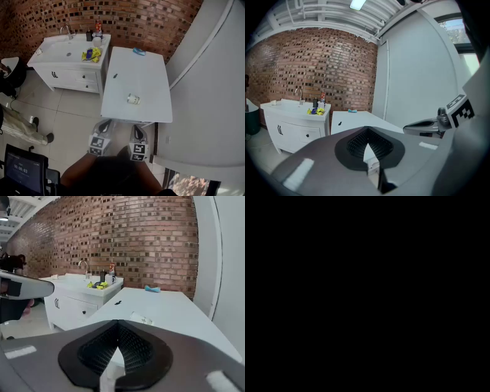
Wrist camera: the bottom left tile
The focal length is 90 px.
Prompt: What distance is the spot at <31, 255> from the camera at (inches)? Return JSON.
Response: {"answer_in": 68.8}

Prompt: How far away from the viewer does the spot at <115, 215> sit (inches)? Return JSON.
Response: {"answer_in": 35.9}

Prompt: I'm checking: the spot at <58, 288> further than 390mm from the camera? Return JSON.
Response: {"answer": true}

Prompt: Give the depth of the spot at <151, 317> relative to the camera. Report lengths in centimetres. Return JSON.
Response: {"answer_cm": 46.1}

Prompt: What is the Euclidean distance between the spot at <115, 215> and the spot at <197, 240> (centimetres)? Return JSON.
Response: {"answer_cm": 101.7}

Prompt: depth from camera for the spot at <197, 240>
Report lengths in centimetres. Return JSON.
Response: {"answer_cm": 74.5}

